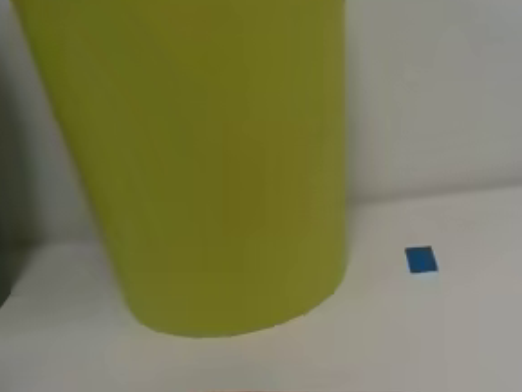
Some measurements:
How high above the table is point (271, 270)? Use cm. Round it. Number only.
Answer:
4
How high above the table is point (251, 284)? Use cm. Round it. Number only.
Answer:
3
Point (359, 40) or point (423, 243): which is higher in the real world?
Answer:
point (359, 40)
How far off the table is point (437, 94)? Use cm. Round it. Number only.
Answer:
8
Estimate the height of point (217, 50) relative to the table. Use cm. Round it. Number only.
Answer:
17
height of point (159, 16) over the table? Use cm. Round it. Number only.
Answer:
19
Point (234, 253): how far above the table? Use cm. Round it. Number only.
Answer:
6
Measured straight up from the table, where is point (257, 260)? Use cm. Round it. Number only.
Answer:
5
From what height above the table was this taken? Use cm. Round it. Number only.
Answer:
24
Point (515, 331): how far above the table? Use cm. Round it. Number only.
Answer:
0
